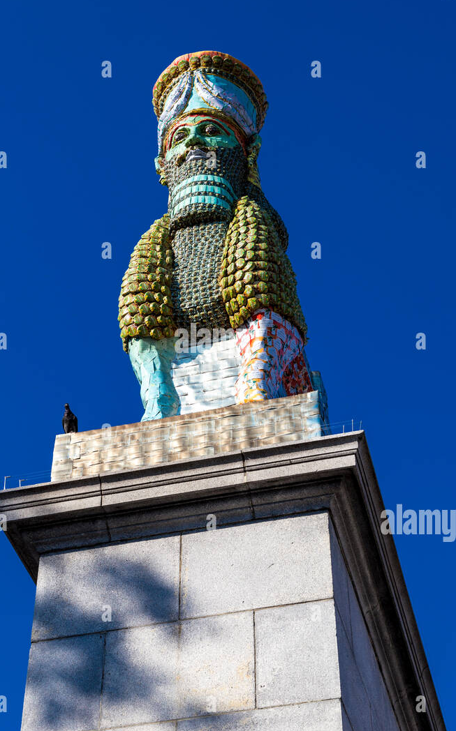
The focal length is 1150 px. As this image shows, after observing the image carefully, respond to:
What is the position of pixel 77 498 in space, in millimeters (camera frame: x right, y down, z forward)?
(-1428, 1265, 10909)

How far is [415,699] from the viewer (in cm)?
1283

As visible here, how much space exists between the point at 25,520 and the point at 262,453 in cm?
237

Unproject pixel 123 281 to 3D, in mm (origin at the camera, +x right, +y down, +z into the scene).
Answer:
(-1512, -1222, 16694)

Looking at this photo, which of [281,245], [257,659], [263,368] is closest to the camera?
[257,659]

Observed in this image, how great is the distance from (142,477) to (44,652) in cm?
183

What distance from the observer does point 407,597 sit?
12110mm

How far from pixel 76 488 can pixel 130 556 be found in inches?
33.5

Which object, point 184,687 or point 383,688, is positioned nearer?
point 184,687

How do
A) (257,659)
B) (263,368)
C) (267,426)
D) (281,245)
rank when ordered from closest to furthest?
(257,659), (267,426), (263,368), (281,245)

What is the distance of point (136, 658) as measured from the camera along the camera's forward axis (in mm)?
10017

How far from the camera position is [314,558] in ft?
33.3

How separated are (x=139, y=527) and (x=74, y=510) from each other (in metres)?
0.64

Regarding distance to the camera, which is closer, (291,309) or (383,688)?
(383,688)

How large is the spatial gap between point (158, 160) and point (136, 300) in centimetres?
455

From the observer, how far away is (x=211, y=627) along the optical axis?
9981mm

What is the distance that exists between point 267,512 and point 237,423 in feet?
4.22

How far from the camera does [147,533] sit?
10.8 meters

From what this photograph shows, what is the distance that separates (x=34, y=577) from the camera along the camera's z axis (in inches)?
446

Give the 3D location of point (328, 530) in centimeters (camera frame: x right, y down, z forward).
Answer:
(90, 148, 1032)

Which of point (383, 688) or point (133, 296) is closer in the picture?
point (383, 688)

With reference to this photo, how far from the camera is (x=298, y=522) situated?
10460 millimetres

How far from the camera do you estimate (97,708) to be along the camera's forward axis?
983 cm
